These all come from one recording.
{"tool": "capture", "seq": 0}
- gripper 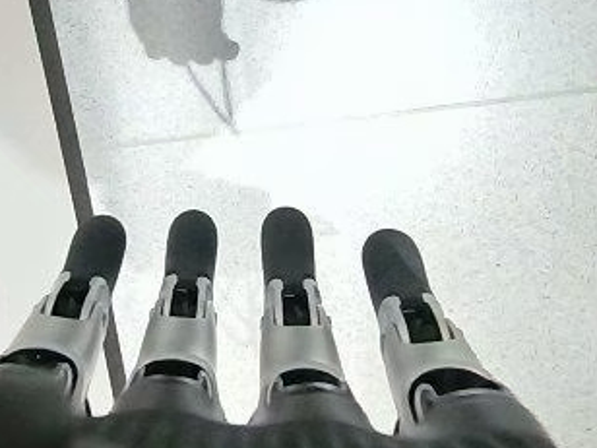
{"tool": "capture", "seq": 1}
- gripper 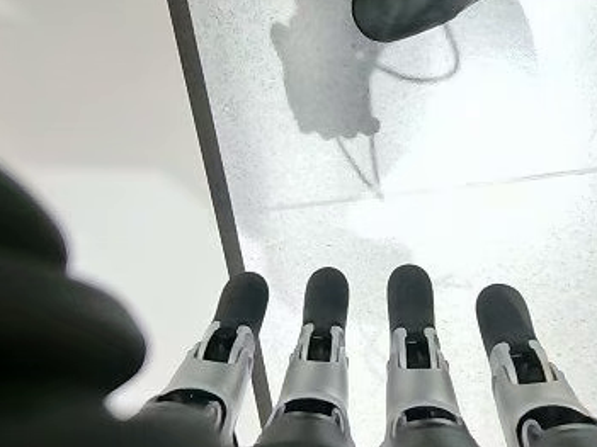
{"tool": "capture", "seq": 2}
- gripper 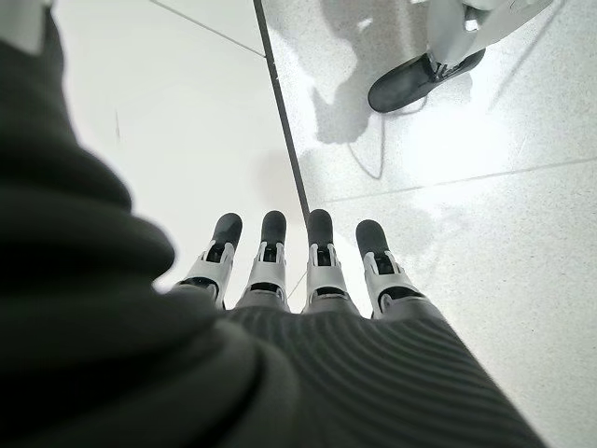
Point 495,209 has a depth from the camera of 521 mm.
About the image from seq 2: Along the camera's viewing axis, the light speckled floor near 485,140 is 504 mm out.
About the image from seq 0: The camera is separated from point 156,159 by 556 mm.
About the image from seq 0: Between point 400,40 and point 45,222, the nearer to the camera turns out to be point 45,222.
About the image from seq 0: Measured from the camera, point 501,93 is 560 mm away.
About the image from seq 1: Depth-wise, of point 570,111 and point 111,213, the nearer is point 111,213.
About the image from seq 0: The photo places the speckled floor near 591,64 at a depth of 561 mm.
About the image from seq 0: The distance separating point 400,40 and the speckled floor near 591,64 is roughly 157 mm.
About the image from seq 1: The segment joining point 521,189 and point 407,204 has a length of 113 mm.
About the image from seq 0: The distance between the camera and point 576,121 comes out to 572 mm.
